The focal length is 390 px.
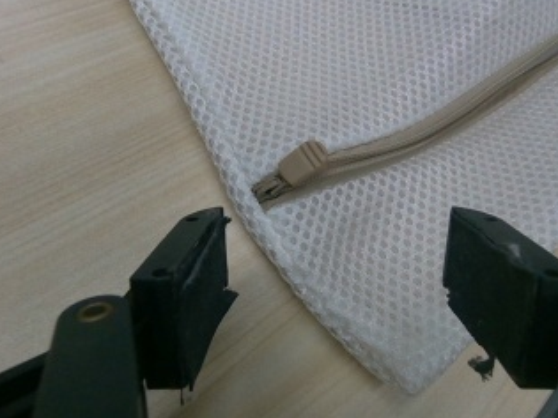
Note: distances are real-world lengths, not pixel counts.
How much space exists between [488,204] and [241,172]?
9.8 centimetres

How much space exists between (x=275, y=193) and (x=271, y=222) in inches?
0.41

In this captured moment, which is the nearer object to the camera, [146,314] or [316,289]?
[146,314]

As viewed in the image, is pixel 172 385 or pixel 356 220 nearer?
pixel 172 385

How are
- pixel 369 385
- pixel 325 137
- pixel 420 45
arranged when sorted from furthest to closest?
1. pixel 420 45
2. pixel 325 137
3. pixel 369 385

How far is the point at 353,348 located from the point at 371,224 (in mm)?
43

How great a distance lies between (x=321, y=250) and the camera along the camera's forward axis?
0.130 m

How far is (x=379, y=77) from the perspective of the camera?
165mm

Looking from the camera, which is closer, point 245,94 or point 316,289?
point 316,289

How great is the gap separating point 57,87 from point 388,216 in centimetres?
12.8

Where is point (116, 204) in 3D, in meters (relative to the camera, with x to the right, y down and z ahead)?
(-0.053, -0.001, 0.129)

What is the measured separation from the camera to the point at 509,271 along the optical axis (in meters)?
0.069

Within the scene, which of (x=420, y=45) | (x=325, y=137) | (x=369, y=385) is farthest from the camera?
(x=420, y=45)

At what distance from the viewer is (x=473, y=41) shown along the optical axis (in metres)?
0.171

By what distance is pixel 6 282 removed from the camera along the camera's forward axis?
11.4cm

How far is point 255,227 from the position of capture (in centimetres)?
13.1

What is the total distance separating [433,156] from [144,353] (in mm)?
129

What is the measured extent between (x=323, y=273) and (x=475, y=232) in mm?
57

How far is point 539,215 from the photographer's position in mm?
145

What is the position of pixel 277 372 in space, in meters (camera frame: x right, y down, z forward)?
(0.000, 0.049, 0.116)

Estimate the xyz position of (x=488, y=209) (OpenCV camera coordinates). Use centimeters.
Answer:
(8.3, 0.0, 14.6)

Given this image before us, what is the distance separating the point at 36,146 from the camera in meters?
0.132

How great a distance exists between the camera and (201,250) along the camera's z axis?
0.081m
